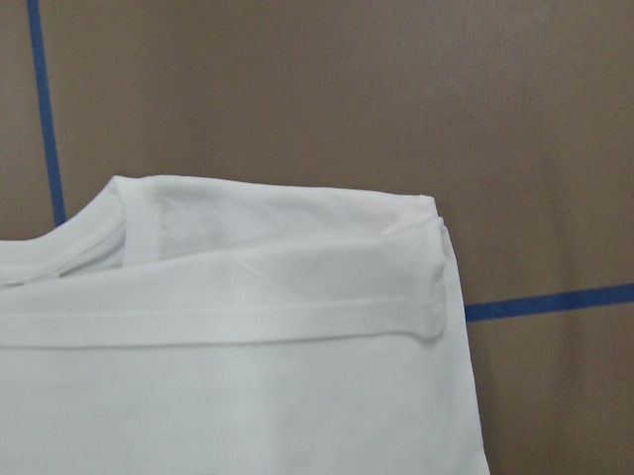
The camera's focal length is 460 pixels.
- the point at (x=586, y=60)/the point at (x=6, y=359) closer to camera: point at (x=586, y=60)
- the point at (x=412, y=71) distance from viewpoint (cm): 27.6
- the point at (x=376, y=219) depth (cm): 27.5
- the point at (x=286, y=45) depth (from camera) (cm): 29.5
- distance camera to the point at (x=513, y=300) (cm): 26.0
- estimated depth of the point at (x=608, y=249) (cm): 25.0
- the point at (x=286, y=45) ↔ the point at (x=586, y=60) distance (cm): 17.7
